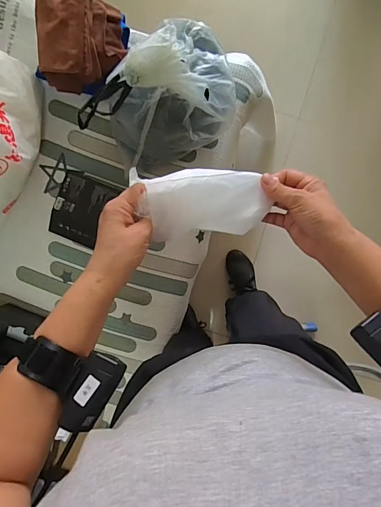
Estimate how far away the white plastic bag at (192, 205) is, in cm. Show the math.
Edge pixels: (138, 206), (271, 208)
Physical span ≈ 14.6 cm
Span in pixels = √((271 − 138)² + (208 − 206)²) = 133 px
Focal length ≈ 360 px
Distance = focal length × physical span / span in pixels = 360 × 14.6 / 133 = 39.5 cm
